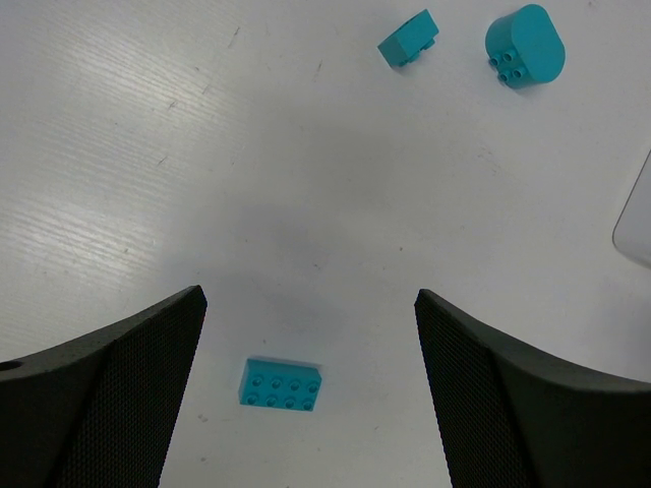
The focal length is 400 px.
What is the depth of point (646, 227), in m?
0.384
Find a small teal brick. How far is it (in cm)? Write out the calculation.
Position in the image: (272, 385)
Opposite edges: (242, 381), (319, 390)
Span in pixels = √((319 - 242)² + (390 - 381)²) = 78 px
Physical span ≈ 6.4 cm
Distance from the camera = focal length · physical span / span in pixels = 400 · 6.4 / 78 = 32.8 cm
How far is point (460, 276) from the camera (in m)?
0.369
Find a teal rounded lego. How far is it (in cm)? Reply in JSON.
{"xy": [525, 48], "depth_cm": 30.7}
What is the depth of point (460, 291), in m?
0.373
